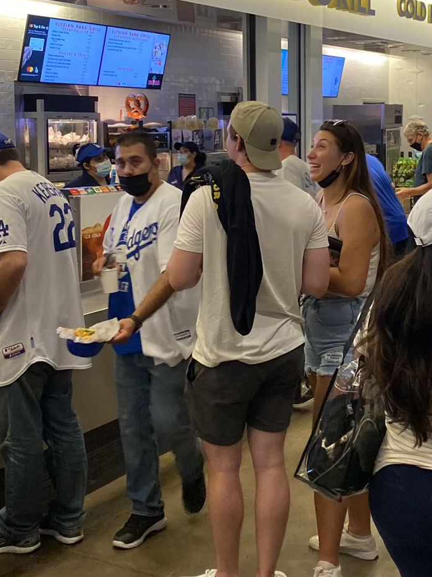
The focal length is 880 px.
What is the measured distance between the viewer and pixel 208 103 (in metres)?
6.99

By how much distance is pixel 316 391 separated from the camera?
3245 millimetres

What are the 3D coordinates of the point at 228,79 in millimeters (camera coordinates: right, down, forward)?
(91, -1584, 6544)

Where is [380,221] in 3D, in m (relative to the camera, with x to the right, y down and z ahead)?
(0.61, -0.25, 3.22)

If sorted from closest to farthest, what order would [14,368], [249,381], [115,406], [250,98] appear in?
[249,381] → [14,368] → [115,406] → [250,98]

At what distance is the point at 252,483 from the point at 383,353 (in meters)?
2.45

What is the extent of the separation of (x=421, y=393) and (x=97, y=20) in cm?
514

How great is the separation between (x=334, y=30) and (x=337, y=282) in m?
4.17

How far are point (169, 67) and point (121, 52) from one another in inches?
20.3

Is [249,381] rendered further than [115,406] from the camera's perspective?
No

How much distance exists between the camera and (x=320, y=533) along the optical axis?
10.3 ft

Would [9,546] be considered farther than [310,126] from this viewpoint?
No

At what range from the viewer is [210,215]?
276cm

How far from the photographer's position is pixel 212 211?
2759 mm

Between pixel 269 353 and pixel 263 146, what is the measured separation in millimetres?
664

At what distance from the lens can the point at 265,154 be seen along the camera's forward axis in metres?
2.81

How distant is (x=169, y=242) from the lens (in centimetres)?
345

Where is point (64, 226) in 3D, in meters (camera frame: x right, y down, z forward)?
(-0.59, -0.25, 3.48)

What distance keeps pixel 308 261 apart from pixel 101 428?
1.83 m

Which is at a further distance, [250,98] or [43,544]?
[250,98]

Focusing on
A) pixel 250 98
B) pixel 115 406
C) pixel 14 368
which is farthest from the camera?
pixel 250 98

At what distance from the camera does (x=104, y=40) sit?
6482 mm

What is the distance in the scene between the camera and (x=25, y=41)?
6162 millimetres
